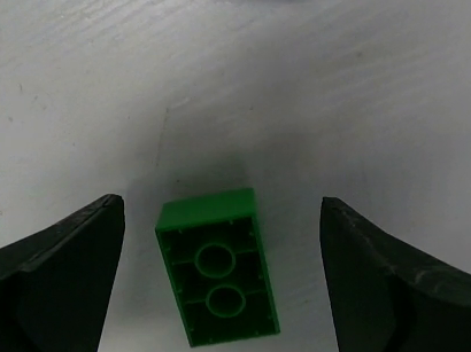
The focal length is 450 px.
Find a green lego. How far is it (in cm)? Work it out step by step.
Location: (207, 234)
Endpoints: (202, 196), (228, 340)
Apparent size = √((228 − 202)² + (340 − 196)²) = 146 px
Actual size ≈ 5.0 cm
Depth = focal length × actual size ÷ apparent size = 450 × 5.0 ÷ 146 = 15.4 cm
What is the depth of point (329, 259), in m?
0.13
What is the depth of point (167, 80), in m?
0.15
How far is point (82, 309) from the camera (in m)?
0.11
